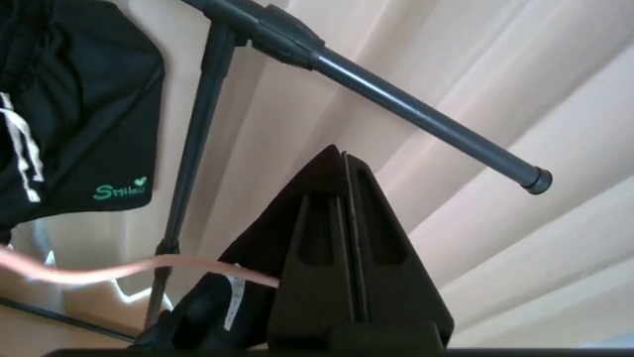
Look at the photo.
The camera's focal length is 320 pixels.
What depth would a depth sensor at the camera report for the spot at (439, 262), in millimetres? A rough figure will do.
Estimated at 717 mm.

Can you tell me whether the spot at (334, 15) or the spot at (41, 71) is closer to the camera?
Going with the spot at (41, 71).

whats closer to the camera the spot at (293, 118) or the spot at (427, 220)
The spot at (293, 118) is nearer the lens.

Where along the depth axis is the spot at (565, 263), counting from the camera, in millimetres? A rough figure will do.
It's about 631 mm away.

